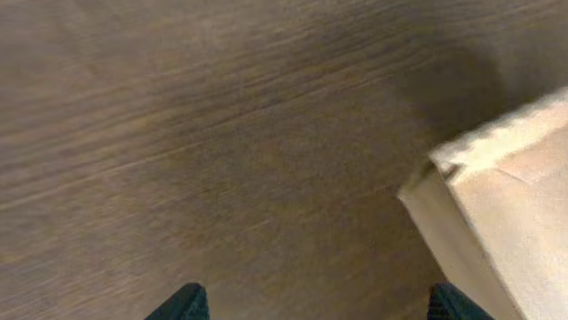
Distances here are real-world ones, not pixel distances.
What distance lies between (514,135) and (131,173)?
18.1 centimetres

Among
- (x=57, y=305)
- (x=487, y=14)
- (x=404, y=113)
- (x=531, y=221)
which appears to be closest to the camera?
(x=531, y=221)

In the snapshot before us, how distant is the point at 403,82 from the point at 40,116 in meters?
0.20

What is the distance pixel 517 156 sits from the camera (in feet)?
0.63

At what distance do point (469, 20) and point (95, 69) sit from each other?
234 mm

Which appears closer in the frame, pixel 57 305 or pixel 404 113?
pixel 57 305

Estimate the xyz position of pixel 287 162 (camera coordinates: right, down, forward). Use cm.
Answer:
(0.2, 0.1, 25.0)

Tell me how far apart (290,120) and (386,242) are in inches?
3.46

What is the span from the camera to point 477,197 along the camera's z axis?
0.602 ft

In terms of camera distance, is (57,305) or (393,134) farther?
(393,134)

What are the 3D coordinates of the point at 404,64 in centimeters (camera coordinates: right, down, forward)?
(7.6, -6.0, 27.5)

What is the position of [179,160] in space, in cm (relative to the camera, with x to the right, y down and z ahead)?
(-5.4, 0.0, 24.1)

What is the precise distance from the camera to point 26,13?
241 millimetres

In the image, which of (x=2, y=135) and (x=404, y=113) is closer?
(x=2, y=135)

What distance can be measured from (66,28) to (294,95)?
4.94 inches

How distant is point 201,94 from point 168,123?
2.4cm

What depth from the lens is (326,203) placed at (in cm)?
25.0

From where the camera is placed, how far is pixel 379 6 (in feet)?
0.92

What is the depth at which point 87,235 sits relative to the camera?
0.23 metres

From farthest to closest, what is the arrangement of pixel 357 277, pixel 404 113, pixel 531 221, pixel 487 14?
pixel 487 14 → pixel 404 113 → pixel 357 277 → pixel 531 221

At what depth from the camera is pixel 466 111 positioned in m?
0.28

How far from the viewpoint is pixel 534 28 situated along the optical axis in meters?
0.30

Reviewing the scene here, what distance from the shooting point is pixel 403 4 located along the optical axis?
283 mm
